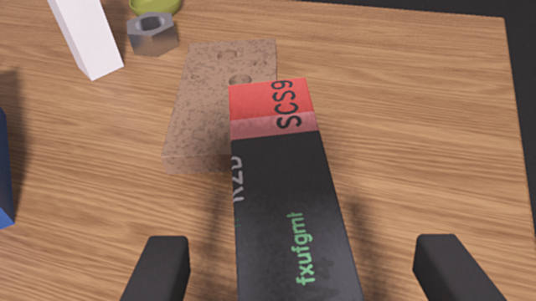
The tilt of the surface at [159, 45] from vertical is 0°.
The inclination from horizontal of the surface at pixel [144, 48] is 90°.
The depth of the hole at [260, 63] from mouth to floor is 0.3 centimeters.
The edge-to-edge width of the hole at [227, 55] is 1.5 centimeters.
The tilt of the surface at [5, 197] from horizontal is 90°.
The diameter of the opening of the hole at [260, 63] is 1.0 centimeters.
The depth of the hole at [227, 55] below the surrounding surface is 0.5 centimeters.
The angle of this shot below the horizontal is 46°.
